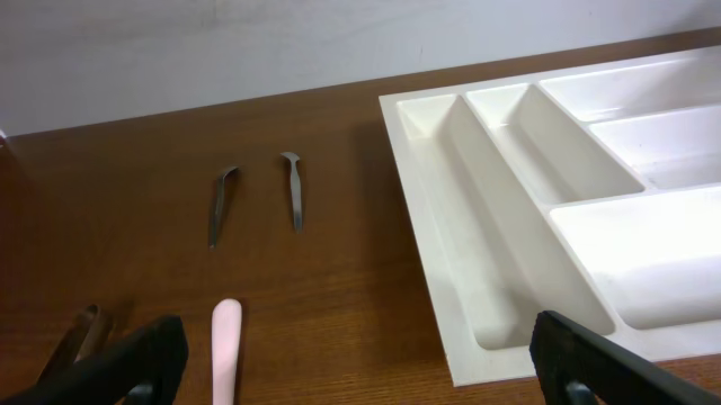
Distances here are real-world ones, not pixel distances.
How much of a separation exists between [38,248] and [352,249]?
12.81 inches

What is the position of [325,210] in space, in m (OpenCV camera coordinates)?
(-0.036, 0.007, 0.360)

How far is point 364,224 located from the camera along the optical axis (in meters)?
0.339

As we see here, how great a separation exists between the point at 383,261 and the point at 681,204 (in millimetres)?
215

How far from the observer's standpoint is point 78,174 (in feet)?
1.549

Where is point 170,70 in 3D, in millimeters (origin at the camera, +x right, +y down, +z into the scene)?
(-290, -202, 550)

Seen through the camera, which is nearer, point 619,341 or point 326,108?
point 619,341

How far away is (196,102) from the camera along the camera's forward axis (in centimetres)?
58.4

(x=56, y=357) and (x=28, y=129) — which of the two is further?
(x=28, y=129)

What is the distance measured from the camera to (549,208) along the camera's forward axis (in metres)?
0.258

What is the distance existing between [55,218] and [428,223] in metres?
0.416

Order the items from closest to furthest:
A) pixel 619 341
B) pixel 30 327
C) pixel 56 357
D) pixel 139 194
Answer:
pixel 619 341 < pixel 56 357 < pixel 30 327 < pixel 139 194

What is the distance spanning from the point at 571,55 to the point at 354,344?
1.856 feet

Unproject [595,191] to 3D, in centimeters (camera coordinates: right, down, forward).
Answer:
(19.8, -1.0, 30.8)

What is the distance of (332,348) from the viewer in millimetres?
251

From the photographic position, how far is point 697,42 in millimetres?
549

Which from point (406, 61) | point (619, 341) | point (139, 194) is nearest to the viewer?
point (619, 341)

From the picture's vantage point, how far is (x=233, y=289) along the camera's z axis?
29.9 centimetres

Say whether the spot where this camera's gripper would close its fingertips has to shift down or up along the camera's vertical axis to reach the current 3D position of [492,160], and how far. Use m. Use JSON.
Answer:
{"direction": "up", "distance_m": 0.072}

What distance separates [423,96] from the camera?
414 millimetres

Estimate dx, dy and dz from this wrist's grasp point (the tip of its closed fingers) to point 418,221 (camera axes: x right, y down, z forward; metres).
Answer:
(0.041, -0.021, 0.164)

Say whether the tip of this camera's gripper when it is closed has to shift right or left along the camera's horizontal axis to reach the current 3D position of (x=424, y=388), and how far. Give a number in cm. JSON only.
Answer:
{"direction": "right", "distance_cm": 3.9}

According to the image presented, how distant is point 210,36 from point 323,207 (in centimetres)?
34.9

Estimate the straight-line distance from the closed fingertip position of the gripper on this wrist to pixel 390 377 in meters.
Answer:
0.158

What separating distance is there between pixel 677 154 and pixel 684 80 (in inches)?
5.17

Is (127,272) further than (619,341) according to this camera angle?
Yes

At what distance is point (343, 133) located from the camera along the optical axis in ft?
1.539
